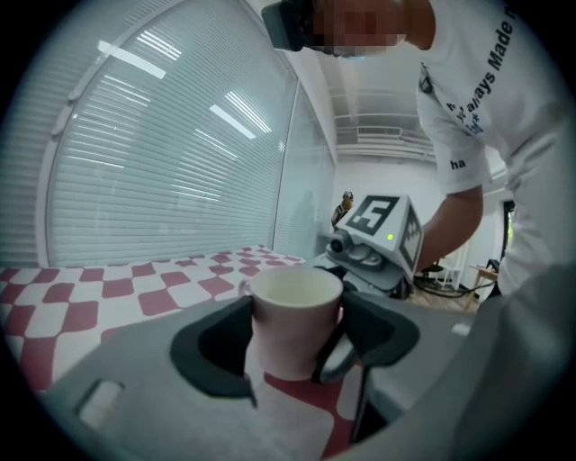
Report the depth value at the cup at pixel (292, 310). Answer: Around 0.067 metres
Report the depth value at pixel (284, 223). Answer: Around 1.226 metres
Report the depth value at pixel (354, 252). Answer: Around 0.130 metres
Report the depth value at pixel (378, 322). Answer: Around 0.058 metres
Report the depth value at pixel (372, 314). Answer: Around 0.062 metres
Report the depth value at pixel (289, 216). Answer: Around 1.279 metres
